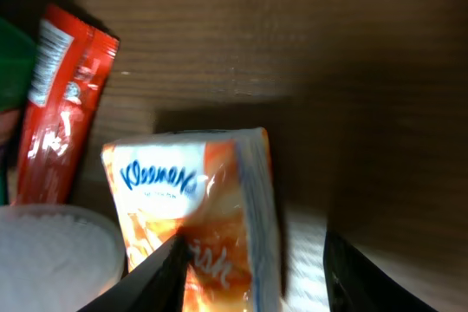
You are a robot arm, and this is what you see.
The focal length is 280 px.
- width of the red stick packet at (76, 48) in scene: 3 centimetres
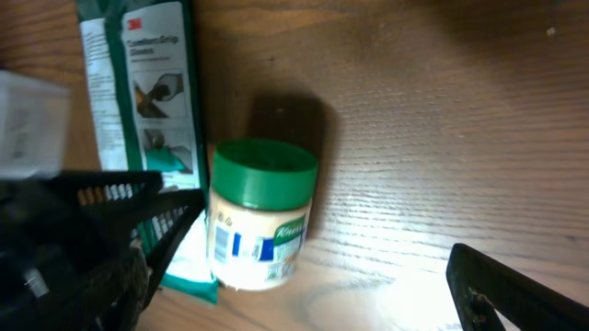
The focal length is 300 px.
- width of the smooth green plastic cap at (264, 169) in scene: 6 centimetres
